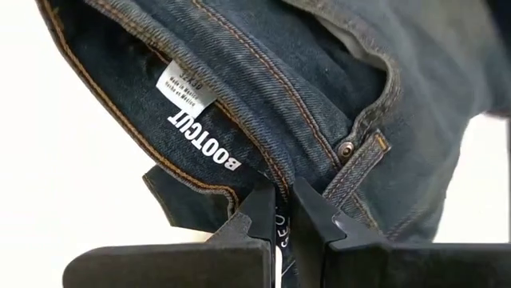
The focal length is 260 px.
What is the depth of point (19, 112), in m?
0.174
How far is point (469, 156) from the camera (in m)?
0.298
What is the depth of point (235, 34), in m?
0.097
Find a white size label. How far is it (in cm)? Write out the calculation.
Location: (180, 86)
Opposite edges: (163, 72), (204, 107)
Size in the image = √((204 − 163)² + (107 − 72)²) = 54 px
Actual size ≈ 2.2 cm
Distance from the camera = focal length × actual size ÷ size in the image = 260 × 2.2 ÷ 54 = 10.6 cm
